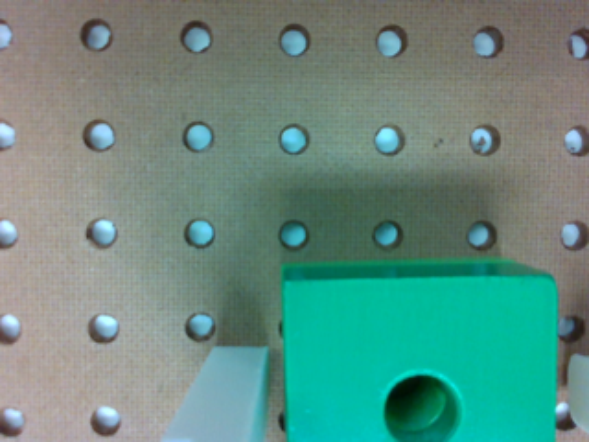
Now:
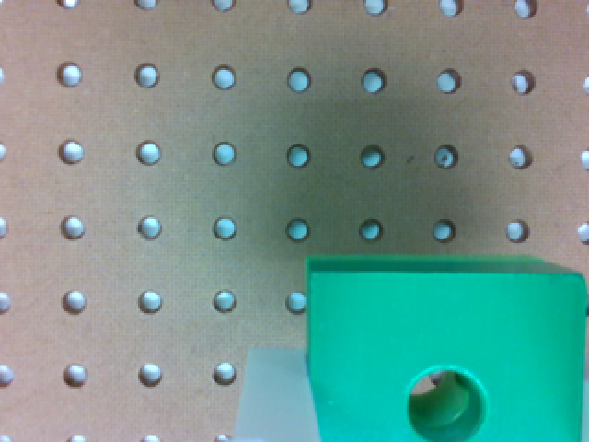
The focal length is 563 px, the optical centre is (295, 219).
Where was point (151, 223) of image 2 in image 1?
[104, 227]
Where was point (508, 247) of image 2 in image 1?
[563, 256]
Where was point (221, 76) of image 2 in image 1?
[193, 35]
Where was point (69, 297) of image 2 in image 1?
[1, 322]
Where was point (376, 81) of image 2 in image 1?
[394, 42]
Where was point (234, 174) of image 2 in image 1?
[211, 162]
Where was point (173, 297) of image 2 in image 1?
[134, 322]
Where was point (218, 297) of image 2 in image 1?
[191, 321]
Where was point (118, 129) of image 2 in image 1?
[60, 105]
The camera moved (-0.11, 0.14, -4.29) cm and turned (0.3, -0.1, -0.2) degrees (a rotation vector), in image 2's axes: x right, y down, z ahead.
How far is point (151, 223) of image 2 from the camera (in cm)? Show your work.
Same point in image 1: (104, 227)
Lens distortion: small
With the camera's turn undone = (104, 227) rotated by (-0.3, 0.1, 0.2) degrees = (105, 229)
Disparity in x = 105 − 151 = -46 px
Pixels from centre = 105 − 295 = -190 px
Depth = (focal length × move right − pixels from centre × move ahead) / disparity = (563 × (-0.11) − (-190) × (-4.29)) / (-46) = (-61.93 − 815.1) / (-46) = -877.03 / (-46) = 19.1 cm
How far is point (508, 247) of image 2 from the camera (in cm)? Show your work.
Same point in image 1: (563, 256)
Lens distortion: small
With the camera's turn undone = (563, 256) rotated by (-0.3, 0.1, 0.2) degrees = (564, 260)
Disparity in x = 564 − 508 = 56 px
Pixels from centre = 564 − 295 = 269 px
Depth = (focal length × move right − pixels from centre × move ahead) / disparity = (563 × (-0.11) − 269 × (-4.29)) / 56 = (-61.93 − (-1154.01)) / 56 = 1092.08 / 56 = 19.5 cm
